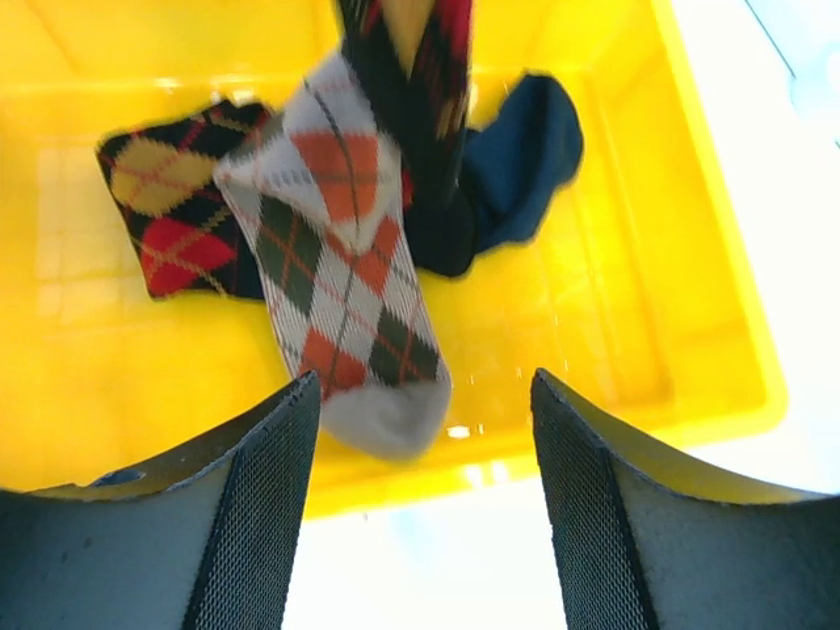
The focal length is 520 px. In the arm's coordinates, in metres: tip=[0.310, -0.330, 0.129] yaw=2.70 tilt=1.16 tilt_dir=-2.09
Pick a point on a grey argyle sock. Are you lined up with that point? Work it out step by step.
Grey argyle sock: pixel (335, 276)
Spot straight below the gripper: (391, 412)
Error right in the picture ≈ -0.028 m
Error up in the picture ≈ 0.063 m
Picture right, in the arm's axes = (cos(yaw), sin(yaw)) = (cos(2.70), sin(2.70)) = (-0.904, 0.427)
Picture up, in the arm's axes = (-sin(yaw), cos(yaw)) = (-0.427, -0.904)
Move = error right * picture right + error up * picture up = -0.028 * (-0.904, 0.427) + 0.063 * (-0.427, -0.904) = (-0.002, -0.069) m
Target = tip + move = (0.310, -0.330) + (-0.002, -0.069) = (0.308, -0.399) m
Distance to move = sqrt((-0.002)^2 + (-0.069)^2) = 0.069 m
Lined up (within 0.02 m)? 0.069 >= 0.02, so no
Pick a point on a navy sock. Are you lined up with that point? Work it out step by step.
Navy sock: pixel (525, 151)
Spot straight below the gripper: (391, 412)
Error right in the picture ≈ 0.072 m
Error up in the picture ≈ 0.142 m
Picture right, in the arm's axes = (cos(yaw), sin(yaw)) = (cos(2.70), sin(2.70)) = (-0.904, 0.427)
Picture up, in the arm's axes = (-sin(yaw), cos(yaw)) = (-0.427, -0.904)
Move = error right * picture right + error up * picture up = 0.072 * (-0.904, 0.427) + 0.142 * (-0.427, -0.904) = (-0.126, -0.098) m
Target = tip + move = (0.310, -0.330) + (-0.126, -0.098) = (0.184, -0.428) m
Distance to move = sqrt((-0.126)^2 + (-0.098)^2) = 0.160 m
Lined up (within 0.02 m)? 0.160 >= 0.02, so no
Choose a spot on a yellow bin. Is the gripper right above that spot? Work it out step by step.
Yellow bin: pixel (591, 328)
Spot straight below the gripper: (391, 412)
Error right in the picture ≈ 0.112 m
Error up in the picture ≈ 0.048 m
Picture right, in the arm's axes = (cos(yaw), sin(yaw)) = (cos(2.70), sin(2.70)) = (-0.904, 0.427)
Picture up, in the arm's axes = (-sin(yaw), cos(yaw)) = (-0.427, -0.904)
Move = error right * picture right + error up * picture up = 0.112 * (-0.904, 0.427) + 0.048 * (-0.427, -0.904) = (-0.122, 0.004) m
Target = tip + move = (0.310, -0.330) + (-0.122, 0.004) = (0.188, -0.326) m
Distance to move = sqrt((-0.122)^2 + 0.004^2) = 0.122 m
Lined up (within 0.02 m)? 0.122 >= 0.02, so no
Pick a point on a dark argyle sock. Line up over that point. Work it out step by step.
Dark argyle sock: pixel (171, 197)
Spot straight below the gripper: (391, 412)
Error right in the picture ≈ -0.100 m
Error up in the picture ≈ 0.090 m
Picture right, in the arm's axes = (cos(yaw), sin(yaw)) = (cos(2.70), sin(2.70)) = (-0.904, 0.427)
Picture up, in the arm's axes = (-sin(yaw), cos(yaw)) = (-0.427, -0.904)
Move = error right * picture right + error up * picture up = -0.100 * (-0.904, 0.427) + 0.090 * (-0.427, -0.904) = (0.052, -0.124) m
Target = tip + move = (0.310, -0.330) + (0.052, -0.124) = (0.362, -0.454) m
Distance to move = sqrt(0.052^2 + (-0.124)^2) = 0.134 m
Lined up before the move (within 0.02 m)? 0.134 >= 0.02, so no
